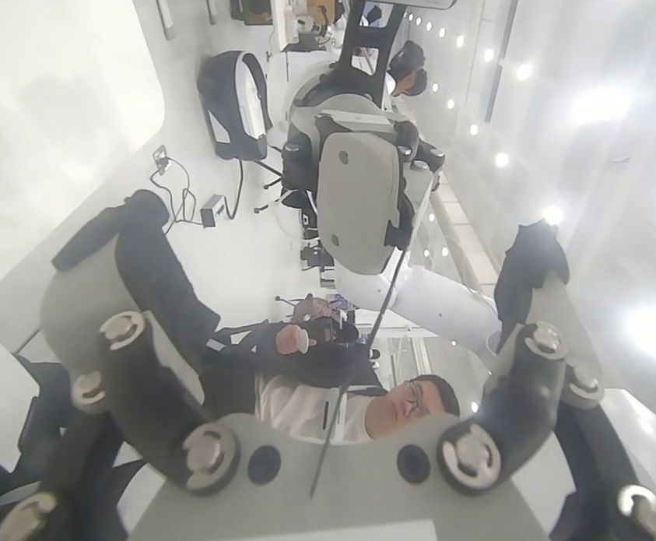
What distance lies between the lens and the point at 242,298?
120.68 inches

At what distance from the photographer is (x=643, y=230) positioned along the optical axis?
3.371m

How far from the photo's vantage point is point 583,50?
142.91 inches

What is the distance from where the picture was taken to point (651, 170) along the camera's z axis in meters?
3.178

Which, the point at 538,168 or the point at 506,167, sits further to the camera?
the point at 506,167

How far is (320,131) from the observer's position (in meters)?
0.169

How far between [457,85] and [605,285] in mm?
4217

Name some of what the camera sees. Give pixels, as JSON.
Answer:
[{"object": "zip tie", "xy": [369, 343]}]

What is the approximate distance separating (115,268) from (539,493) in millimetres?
411

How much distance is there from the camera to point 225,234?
8.613 feet

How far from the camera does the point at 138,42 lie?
1.442 feet

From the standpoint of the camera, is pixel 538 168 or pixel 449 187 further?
pixel 449 187

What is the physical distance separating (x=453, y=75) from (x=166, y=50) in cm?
580.4

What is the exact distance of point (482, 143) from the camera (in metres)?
5.556

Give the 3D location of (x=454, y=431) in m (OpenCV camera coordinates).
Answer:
(0.022, 0.027, 0.064)

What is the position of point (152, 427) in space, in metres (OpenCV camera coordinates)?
(-0.034, 0.029, 0.076)

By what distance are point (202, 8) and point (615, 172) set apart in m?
4.297

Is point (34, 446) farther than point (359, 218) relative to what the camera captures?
Yes
